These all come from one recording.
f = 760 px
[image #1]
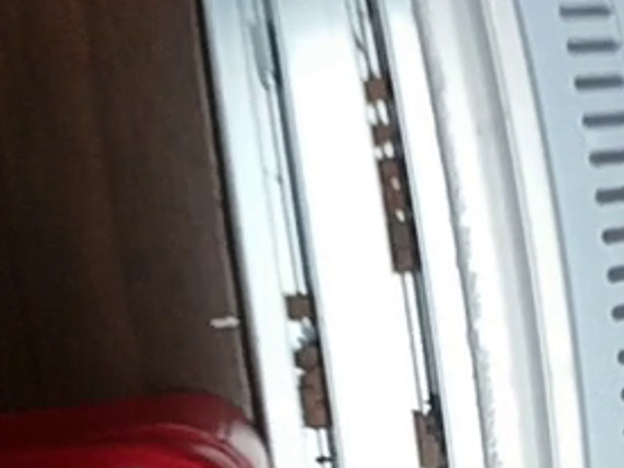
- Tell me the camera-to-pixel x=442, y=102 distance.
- 206 mm
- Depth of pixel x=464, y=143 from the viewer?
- 205 mm
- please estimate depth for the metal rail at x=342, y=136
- 204 mm
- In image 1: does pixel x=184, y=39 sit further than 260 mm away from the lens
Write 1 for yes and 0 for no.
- 0
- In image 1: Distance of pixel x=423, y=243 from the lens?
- 203 mm
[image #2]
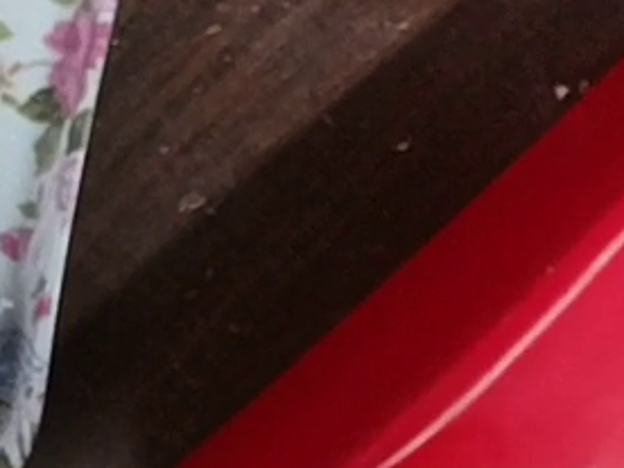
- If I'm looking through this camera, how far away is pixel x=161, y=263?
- 151 mm
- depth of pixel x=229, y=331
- 154 mm
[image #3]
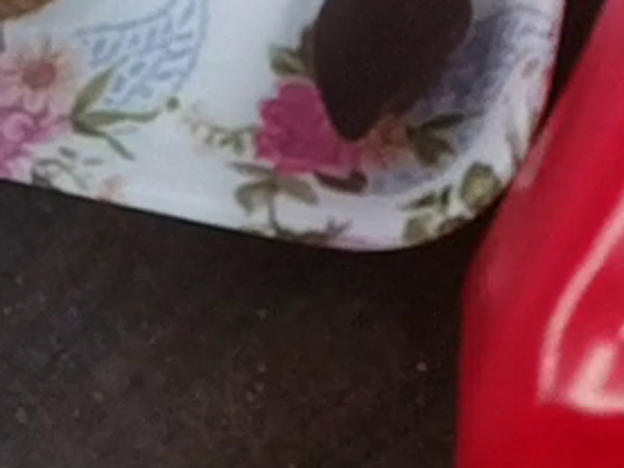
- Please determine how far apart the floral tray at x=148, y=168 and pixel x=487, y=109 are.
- 49 mm
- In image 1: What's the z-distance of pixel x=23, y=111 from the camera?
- 199 mm
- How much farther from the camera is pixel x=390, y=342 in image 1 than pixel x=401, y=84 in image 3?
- 103 mm
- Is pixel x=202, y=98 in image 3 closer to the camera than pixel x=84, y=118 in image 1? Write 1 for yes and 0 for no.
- 1
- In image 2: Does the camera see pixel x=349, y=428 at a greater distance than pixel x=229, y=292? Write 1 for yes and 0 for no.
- 0
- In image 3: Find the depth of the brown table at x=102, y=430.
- 126 mm
